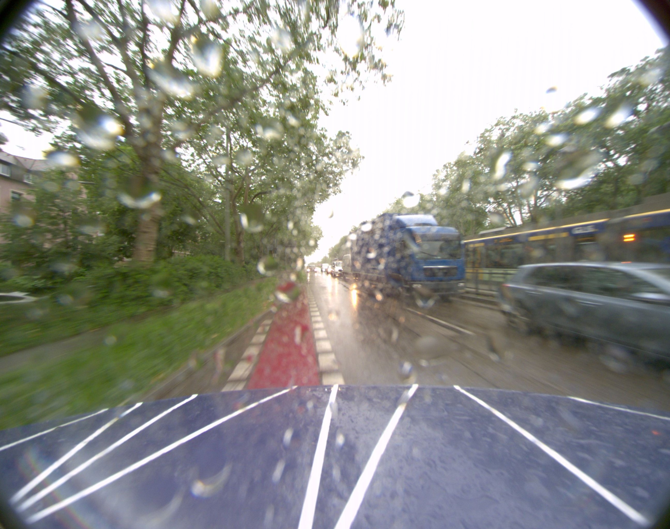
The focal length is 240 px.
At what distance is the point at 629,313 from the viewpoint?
327 centimetres

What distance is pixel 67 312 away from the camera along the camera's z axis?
5741 millimetres

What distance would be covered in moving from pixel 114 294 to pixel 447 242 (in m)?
11.0

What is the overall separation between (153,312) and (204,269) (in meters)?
4.74

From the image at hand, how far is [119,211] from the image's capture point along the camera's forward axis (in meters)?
22.2

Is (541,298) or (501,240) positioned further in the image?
(501,240)

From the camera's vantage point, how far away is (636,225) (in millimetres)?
7216

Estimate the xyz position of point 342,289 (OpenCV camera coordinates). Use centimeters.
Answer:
(42, 147, 1520)

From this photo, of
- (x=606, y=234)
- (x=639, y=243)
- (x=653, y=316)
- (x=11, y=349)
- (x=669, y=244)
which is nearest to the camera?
(x=653, y=316)

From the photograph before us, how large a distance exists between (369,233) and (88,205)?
18.2m

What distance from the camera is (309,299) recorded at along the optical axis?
443 inches

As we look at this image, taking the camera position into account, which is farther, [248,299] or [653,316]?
[248,299]

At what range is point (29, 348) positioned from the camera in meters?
4.37

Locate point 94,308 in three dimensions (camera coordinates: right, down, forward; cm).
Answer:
(-689, 118, 669)

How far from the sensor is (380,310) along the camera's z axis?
843 cm

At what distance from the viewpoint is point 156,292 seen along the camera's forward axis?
7874 millimetres

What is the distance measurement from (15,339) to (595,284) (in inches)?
405

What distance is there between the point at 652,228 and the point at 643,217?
0.55 m

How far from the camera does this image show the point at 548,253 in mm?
9827

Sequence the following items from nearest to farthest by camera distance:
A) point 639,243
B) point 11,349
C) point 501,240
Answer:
point 11,349, point 639,243, point 501,240

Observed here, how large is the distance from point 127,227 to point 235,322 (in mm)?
24867

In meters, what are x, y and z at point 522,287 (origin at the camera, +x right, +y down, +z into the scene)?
(3.90, 0.44, 4.94)

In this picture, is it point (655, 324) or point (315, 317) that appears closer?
point (655, 324)
